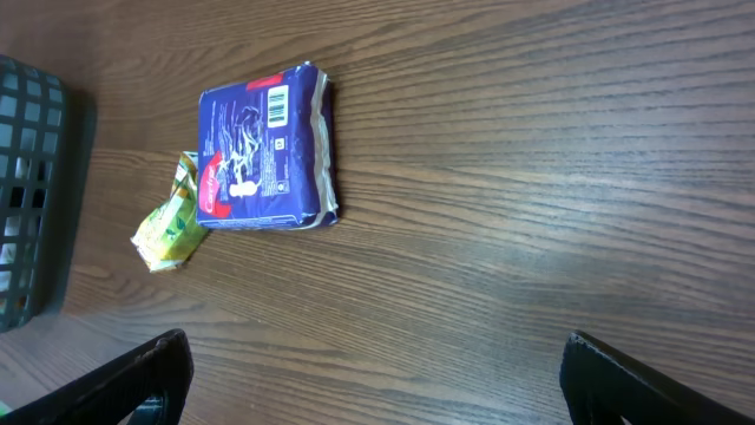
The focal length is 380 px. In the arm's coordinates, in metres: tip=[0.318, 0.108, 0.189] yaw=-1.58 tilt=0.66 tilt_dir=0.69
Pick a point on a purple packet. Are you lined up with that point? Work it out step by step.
Purple packet: pixel (266, 117)
Where the gripper would land if lowered straight down: (499, 275)
Gap right in the picture ≈ -0.170 m
Gap up in the picture ≈ 0.121 m
Picture right, in the arm's axes = (cos(yaw), sin(yaw)) = (cos(-1.58), sin(-1.58)) = (-0.009, -1.000)
Picture up, in the arm's axes = (-sin(yaw), cos(yaw)) = (1.000, -0.009)
Move = gap right · picture right + gap up · picture up = -0.170 · (-0.009, -1.000) + 0.121 · (1.000, -0.009) = (0.123, 0.169) m
Target = tip + move = (0.318, 0.108) + (0.123, 0.169) = (0.441, 0.277) m
Length of the move = √(0.123² + 0.169²) = 0.209 m
Lined up (within 0.02 m)? 0.209 ≥ 0.02, so no
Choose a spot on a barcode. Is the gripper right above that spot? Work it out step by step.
Barcode: pixel (278, 92)
Where the gripper would land if lowered straight down: (499, 275)
Gap right in the picture ≈ -0.159 m
Gap up in the picture ≈ 0.141 m
Picture right, in the arm's axes = (cos(yaw), sin(yaw)) = (cos(-1.58), sin(-1.58)) = (-0.009, -1.000)
Picture up, in the arm's axes = (-sin(yaw), cos(yaw)) = (1.000, -0.009)
Move = gap right · picture right + gap up · picture up = -0.159 · (-0.009, -1.000) + 0.141 · (1.000, -0.009) = (0.142, 0.158) m
Target = tip + move = (0.318, 0.108) + (0.142, 0.158) = (0.460, 0.266) m
Length of the move = √(0.142² + 0.158²) = 0.212 m
Lined up (within 0.02 m)? 0.212 ≥ 0.02, so no
